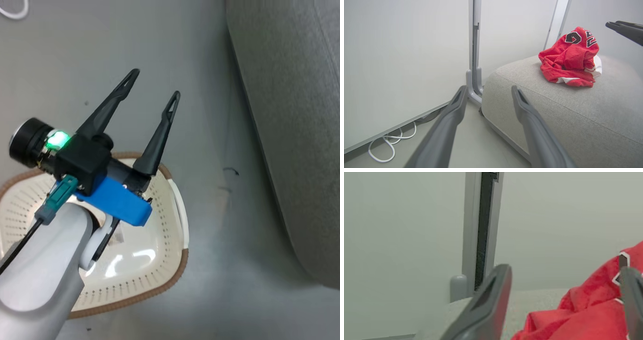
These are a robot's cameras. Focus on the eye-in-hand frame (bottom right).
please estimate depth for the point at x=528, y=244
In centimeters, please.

About 70.7 centimeters.

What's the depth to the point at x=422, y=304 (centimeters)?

That's 73.1 centimeters.

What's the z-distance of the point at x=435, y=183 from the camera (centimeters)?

Estimated at 61.2 centimeters.

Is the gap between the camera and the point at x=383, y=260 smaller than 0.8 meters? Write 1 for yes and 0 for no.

1

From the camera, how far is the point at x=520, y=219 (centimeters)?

The camera is 67.3 centimeters from the point at x=520, y=219.

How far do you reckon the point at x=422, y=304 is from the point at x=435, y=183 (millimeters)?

I get 293 millimeters.

